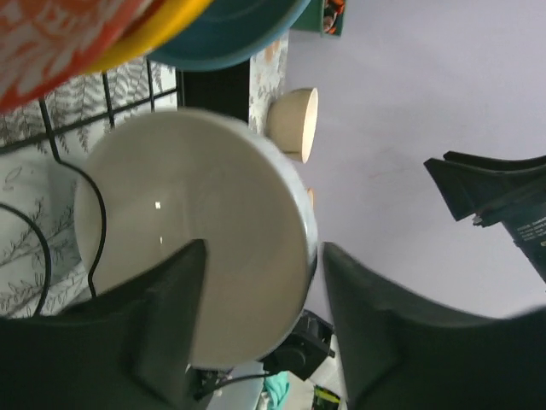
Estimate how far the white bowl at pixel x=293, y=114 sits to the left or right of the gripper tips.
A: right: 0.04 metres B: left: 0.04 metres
A
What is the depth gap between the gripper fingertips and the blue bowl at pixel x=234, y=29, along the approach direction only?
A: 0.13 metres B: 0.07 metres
B
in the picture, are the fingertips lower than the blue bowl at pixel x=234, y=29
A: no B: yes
B
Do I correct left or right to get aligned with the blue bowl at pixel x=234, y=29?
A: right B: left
B
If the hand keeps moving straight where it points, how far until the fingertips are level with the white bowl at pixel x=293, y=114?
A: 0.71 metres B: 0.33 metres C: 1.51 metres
B
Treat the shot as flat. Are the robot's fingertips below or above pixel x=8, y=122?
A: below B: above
A
